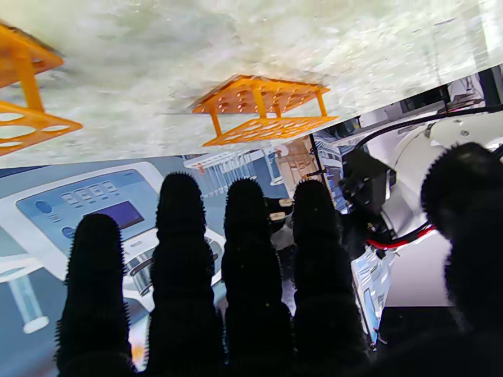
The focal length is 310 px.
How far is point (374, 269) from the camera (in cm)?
230.2
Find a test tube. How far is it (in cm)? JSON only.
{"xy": [20, 285], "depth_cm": 53.7}
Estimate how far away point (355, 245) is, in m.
0.274
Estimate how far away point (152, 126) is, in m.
0.440
